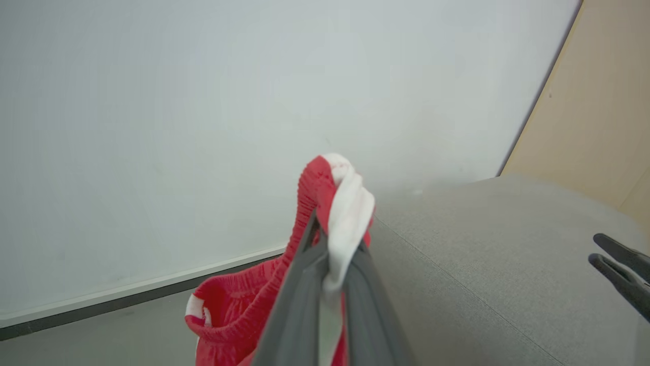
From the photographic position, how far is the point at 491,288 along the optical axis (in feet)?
1.447

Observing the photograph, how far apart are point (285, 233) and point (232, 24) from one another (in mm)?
584

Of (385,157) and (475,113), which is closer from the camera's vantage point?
(385,157)

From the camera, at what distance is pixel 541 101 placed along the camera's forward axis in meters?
1.319

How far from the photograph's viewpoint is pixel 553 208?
2.339 ft

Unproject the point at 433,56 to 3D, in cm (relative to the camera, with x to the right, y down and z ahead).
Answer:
(36.2, -46.1, 81.9)

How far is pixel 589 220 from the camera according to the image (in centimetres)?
67.6

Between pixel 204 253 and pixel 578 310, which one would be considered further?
pixel 204 253

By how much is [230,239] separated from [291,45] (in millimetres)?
535

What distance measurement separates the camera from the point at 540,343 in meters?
0.370

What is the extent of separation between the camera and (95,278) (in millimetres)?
549

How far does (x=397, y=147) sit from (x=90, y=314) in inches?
41.04

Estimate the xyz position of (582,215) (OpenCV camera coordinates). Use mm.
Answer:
(763, 64, 700)

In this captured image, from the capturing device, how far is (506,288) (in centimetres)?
43.8

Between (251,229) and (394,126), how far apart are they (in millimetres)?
597

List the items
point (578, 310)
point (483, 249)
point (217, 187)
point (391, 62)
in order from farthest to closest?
point (391, 62)
point (217, 187)
point (483, 249)
point (578, 310)

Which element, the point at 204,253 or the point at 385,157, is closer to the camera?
the point at 204,253

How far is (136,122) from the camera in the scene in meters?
0.465

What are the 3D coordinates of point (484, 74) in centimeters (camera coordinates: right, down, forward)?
(67.5, -50.8, 103.0)

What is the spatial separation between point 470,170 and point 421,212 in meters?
0.991

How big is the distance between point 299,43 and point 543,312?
717mm

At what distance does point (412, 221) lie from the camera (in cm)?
59.4

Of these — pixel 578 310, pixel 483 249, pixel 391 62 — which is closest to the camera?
pixel 578 310
